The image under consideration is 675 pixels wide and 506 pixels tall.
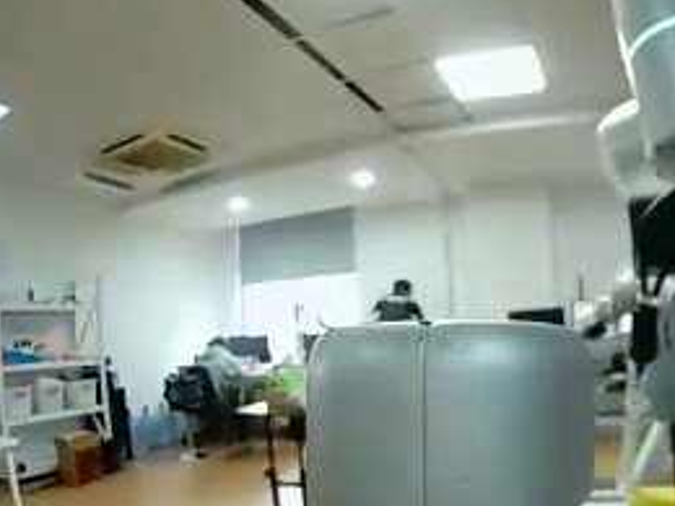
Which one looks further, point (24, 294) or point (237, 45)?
point (24, 294)

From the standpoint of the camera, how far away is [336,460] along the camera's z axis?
0.077m

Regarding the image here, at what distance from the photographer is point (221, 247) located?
6.197 meters

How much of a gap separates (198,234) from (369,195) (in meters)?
1.992

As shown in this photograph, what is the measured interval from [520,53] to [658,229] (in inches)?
121.49

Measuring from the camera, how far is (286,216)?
19.169 ft

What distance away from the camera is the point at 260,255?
5.899m

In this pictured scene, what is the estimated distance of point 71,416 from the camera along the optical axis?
4320mm

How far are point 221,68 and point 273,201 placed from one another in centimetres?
237.8

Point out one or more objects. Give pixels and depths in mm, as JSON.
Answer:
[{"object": "probe", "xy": [445, 481], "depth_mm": 69}]

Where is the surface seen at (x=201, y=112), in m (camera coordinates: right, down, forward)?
(-0.982, -0.993, 3.724)

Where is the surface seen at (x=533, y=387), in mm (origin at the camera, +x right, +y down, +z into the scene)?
(27, 19, 71)

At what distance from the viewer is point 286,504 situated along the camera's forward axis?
9.864ft

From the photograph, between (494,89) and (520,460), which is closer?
(520,460)

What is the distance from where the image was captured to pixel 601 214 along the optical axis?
14.576ft

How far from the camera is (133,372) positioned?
5.083m

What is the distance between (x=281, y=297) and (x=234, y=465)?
189.1 cm

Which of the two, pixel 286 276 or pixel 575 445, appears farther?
pixel 286 276
